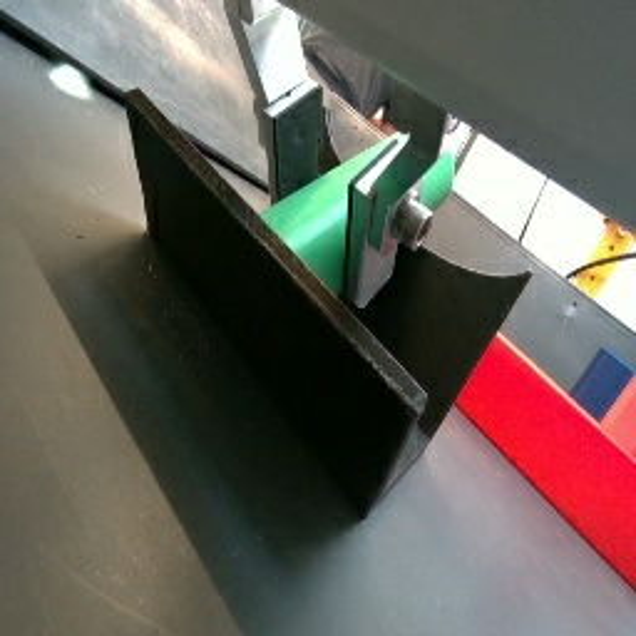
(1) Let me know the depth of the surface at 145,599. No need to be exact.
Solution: 0.06 m
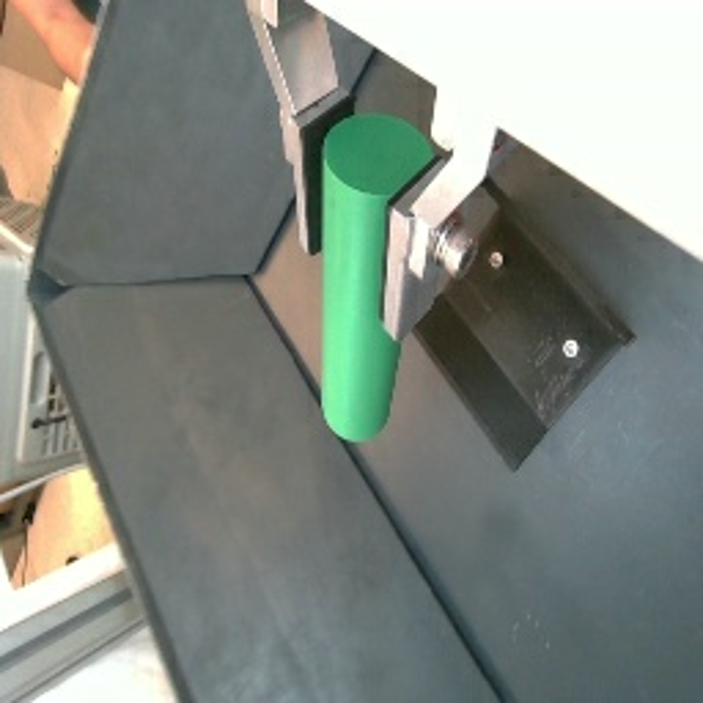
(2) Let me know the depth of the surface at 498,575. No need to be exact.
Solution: 0.36 m
